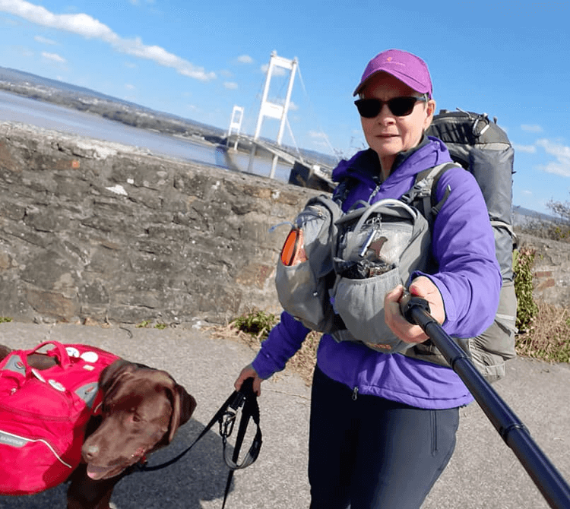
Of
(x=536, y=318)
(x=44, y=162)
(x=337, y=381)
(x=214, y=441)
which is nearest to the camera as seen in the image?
(x=337, y=381)

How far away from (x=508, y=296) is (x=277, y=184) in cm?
331

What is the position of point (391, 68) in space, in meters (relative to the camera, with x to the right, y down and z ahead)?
(0.29, -0.50, 1.54)

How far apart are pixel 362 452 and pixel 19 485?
1115 millimetres

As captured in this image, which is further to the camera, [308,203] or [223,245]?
[223,245]

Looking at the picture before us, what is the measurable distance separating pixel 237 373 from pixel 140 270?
1072 mm

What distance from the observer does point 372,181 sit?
1766mm

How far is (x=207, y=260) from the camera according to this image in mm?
4477

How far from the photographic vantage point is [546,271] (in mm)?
6078

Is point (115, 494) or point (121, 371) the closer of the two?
point (121, 371)

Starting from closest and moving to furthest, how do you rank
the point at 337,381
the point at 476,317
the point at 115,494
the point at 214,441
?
the point at 476,317 < the point at 337,381 < the point at 115,494 < the point at 214,441

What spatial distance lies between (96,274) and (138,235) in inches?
16.5

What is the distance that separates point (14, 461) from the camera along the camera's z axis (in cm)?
183

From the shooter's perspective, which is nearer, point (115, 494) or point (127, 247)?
point (115, 494)

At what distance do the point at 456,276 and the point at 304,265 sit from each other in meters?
0.53

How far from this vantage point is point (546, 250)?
6.04 metres

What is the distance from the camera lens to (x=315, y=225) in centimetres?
170

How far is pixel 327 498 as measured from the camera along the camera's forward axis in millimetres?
1854

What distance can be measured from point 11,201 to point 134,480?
2.27 metres

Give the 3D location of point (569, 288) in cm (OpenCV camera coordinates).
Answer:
(317, 38, 633)

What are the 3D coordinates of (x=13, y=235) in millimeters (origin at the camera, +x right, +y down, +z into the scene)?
(-1929, -132, 4035)

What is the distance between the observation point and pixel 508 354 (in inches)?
63.3

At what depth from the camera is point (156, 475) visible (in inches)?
111
